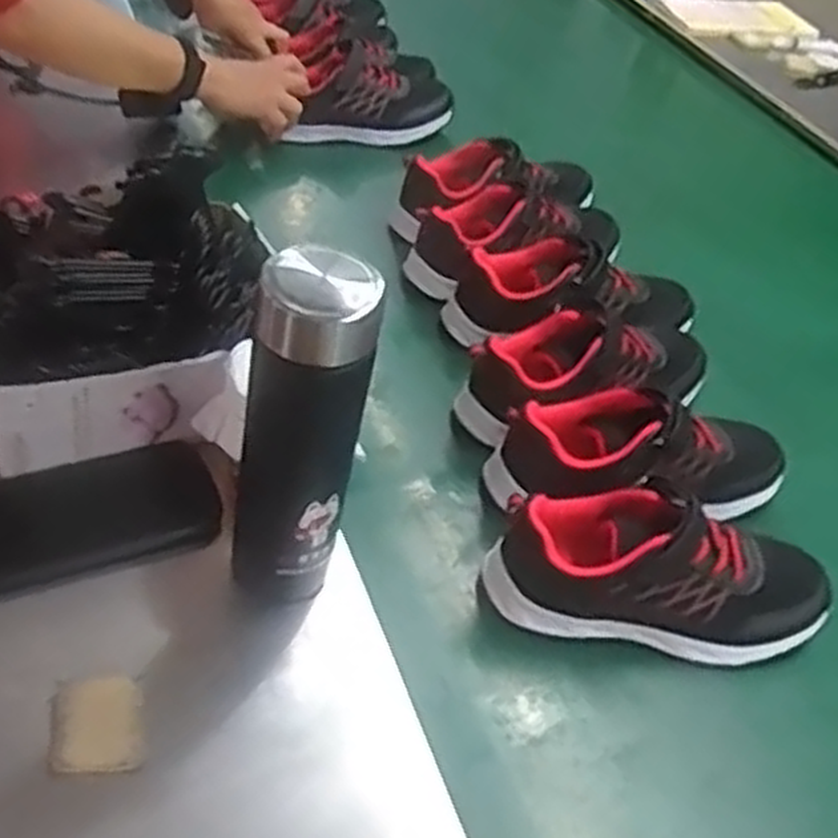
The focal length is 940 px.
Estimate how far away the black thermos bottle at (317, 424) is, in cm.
52.7
